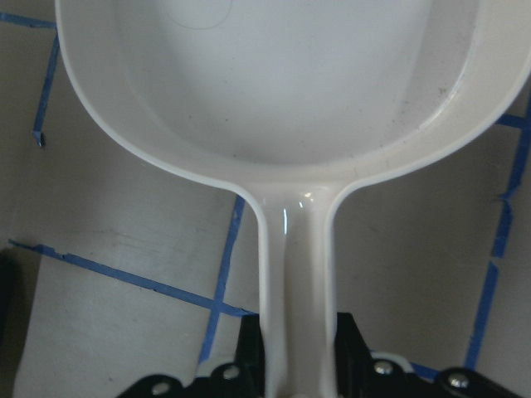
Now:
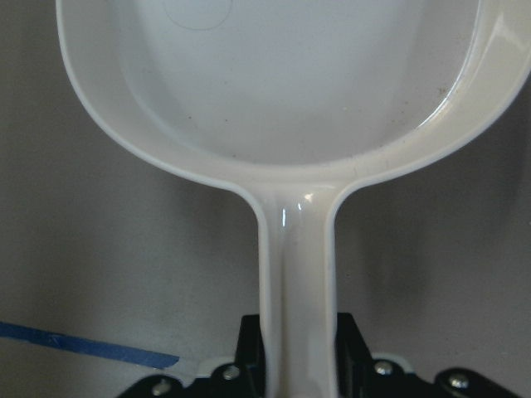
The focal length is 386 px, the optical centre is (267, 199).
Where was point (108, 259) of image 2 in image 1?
out of view
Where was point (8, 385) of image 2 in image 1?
out of view
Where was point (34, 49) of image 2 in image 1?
out of view
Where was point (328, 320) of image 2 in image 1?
moved
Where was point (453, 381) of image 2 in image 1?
on the gripper
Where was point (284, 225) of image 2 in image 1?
moved
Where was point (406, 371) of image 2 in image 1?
on the gripper
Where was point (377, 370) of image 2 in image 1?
on the gripper
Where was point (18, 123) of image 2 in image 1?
out of view
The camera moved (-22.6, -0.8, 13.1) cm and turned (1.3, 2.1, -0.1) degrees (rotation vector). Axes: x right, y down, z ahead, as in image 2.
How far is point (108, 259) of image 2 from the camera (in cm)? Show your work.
Match in image 1: out of view, so can't triangulate
Depth ≈ 24.4 cm
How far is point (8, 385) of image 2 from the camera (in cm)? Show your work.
Match in image 1: out of view, so can't triangulate
Depth ≈ 25.3 cm
